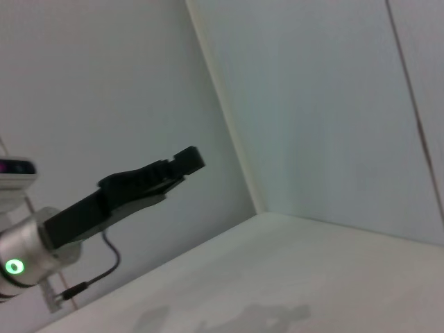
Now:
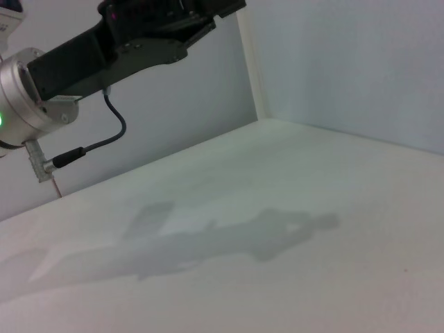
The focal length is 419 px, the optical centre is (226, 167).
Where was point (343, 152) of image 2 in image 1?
[331, 243]
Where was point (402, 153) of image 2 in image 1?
[382, 241]
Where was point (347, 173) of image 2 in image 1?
[334, 265]
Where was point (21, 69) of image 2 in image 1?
[39, 226]
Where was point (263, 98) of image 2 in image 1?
[257, 193]
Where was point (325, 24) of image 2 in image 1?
[297, 132]
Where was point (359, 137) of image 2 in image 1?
[344, 226]
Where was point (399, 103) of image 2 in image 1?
[372, 196]
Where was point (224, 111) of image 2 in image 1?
[222, 209]
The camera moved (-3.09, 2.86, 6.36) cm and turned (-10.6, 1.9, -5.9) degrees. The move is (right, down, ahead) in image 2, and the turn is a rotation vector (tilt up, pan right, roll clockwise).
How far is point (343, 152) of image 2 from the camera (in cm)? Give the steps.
Same point in image 1: (331, 243)
Lens distortion: small
With the camera's turn undone = (331, 243) rotated by (10.6, -1.9, 5.9) degrees = (310, 174)
Disparity in x = 310 - 343 = -33 px
Pixels from centre = 310 - 226 = 84 px
Depth = (focal length * move right - pixels from centre * move ahead) / disparity = (419 * (-3.09) - 84 * 6.36) / (-33) = (-1294.71 - 534.24) / (-33) = -1828.95 / (-33) = 55.4 cm
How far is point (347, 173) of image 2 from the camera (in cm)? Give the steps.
Same point in image 1: (334, 265)
Lens distortion: small
With the camera's turn undone = (334, 265) rotated by (10.6, -1.9, 5.9) degrees = (310, 195)
Disparity in x = 310 - 347 = -37 px
Pixels from centre = 310 - 226 = 84 px
Depth = (focal length * move right - pixels from centre * move ahead) / disparity = (419 * (-3.09) - 84 * 6.36) / (-37) = (-1294.71 - 534.24) / (-37) = -1828.95 / (-37) = 49.4 cm
